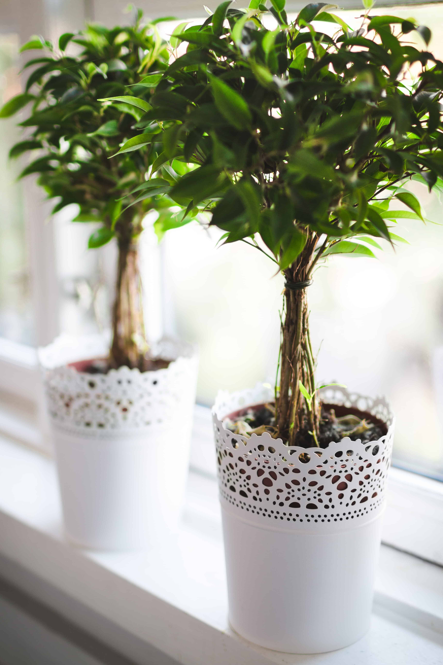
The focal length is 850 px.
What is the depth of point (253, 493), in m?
0.60
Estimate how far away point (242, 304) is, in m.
0.88
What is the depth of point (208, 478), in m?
0.92
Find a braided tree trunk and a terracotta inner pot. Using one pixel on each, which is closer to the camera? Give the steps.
Braided tree trunk: pixel (296, 356), depth ≈ 61.2 cm
Terracotta inner pot: pixel (327, 408), depth ≈ 69.4 cm
Compare the depths: 61.2 < 69.4
Closer to the camera: braided tree trunk
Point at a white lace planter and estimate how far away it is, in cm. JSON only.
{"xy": [300, 530], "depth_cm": 59.3}
